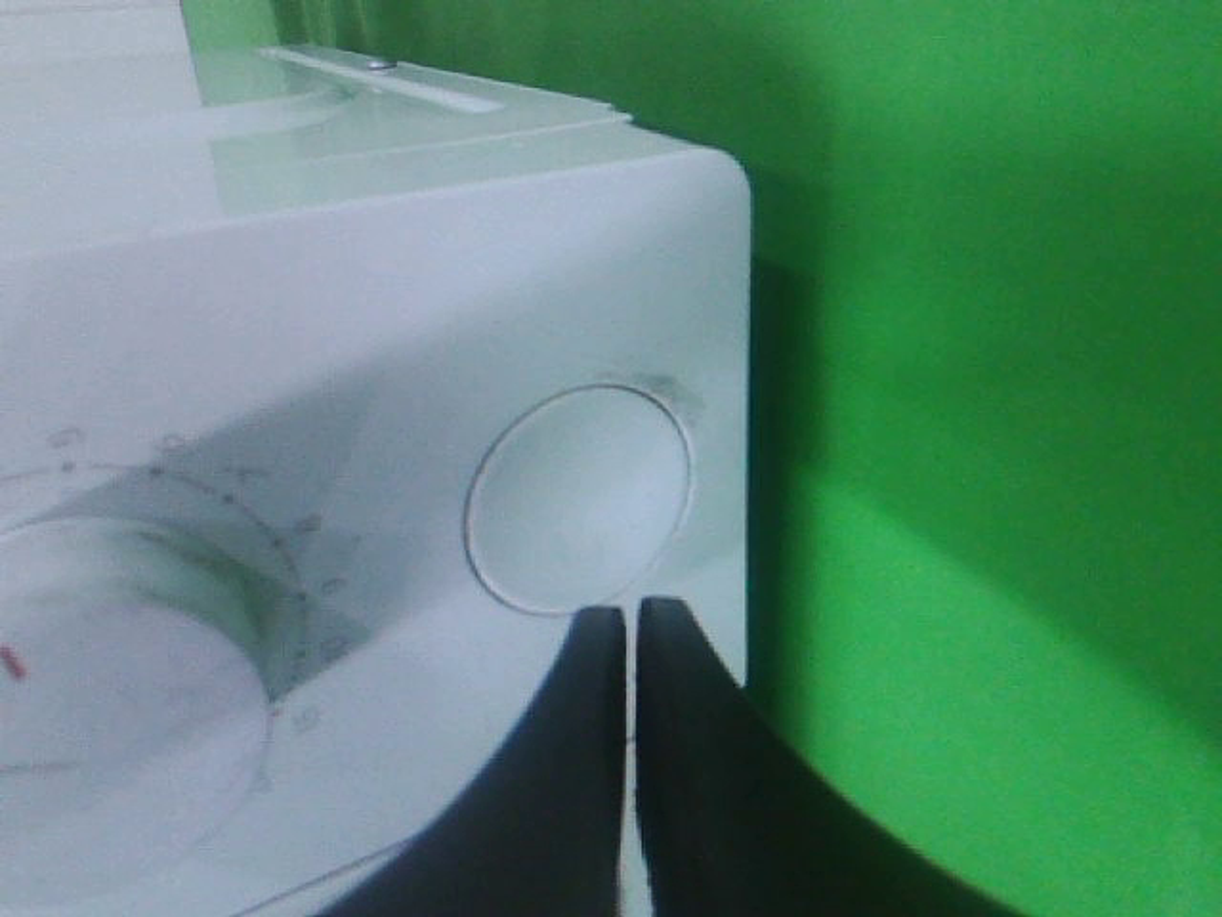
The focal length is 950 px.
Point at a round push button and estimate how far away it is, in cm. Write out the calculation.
Location: (581, 499)
Edge pixels: (520, 610), (637, 389)
Size in pixels = √((637 − 520)² + (610 − 389)²) = 250 px
Actual size ≈ 3.5 cm
Depth = focal length × actual size / size in pixels = 950 × 3.5 / 250 = 13.3 cm
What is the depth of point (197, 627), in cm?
9.7
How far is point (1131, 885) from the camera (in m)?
0.115
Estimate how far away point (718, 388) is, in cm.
13.5
